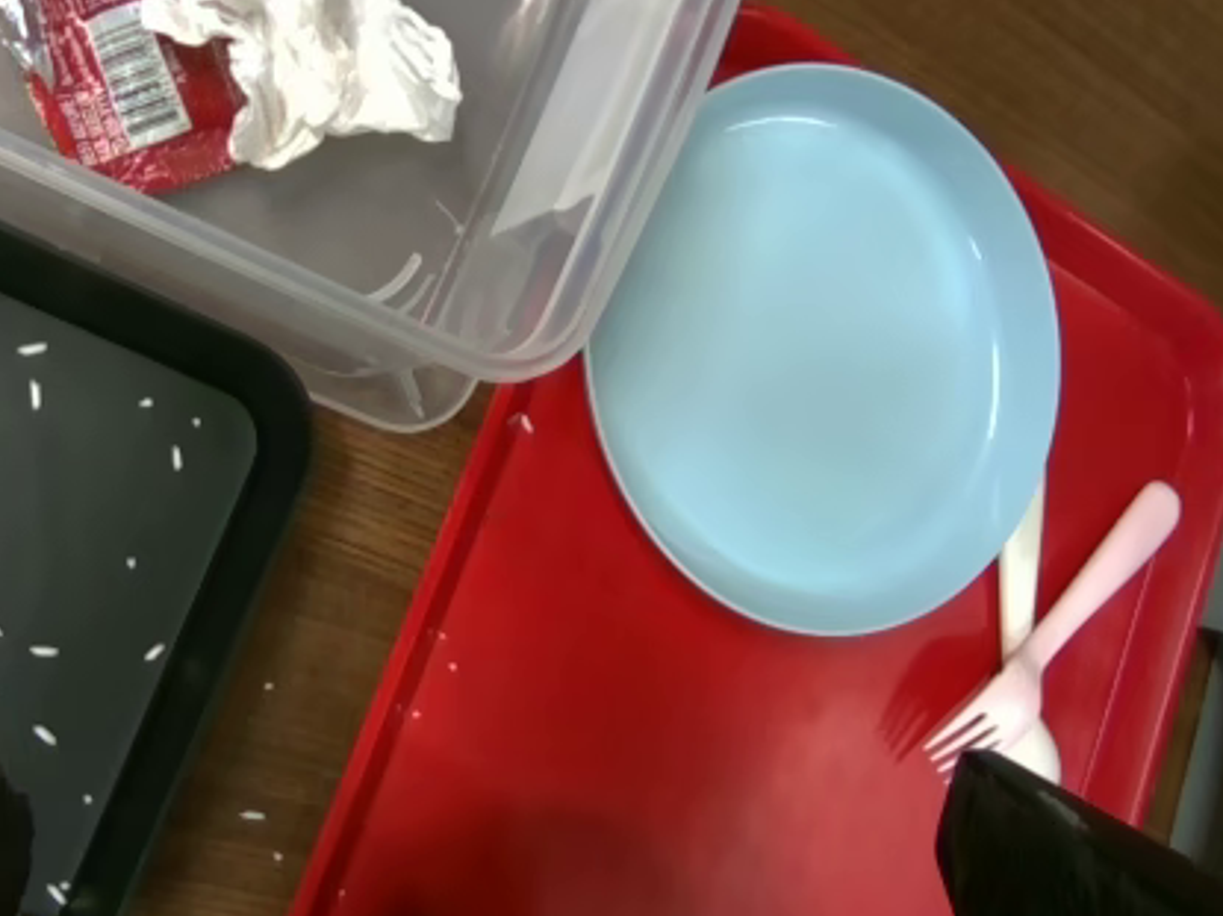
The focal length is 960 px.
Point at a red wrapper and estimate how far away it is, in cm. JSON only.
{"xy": [139, 101], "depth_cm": 24.4}
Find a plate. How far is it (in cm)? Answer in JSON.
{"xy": [826, 340], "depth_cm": 32.7}
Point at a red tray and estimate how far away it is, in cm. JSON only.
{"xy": [643, 793], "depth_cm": 30.6}
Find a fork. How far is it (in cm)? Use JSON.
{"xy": [991, 723], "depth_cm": 32.8}
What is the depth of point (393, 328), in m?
0.177
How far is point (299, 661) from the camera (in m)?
0.273
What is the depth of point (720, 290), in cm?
31.3
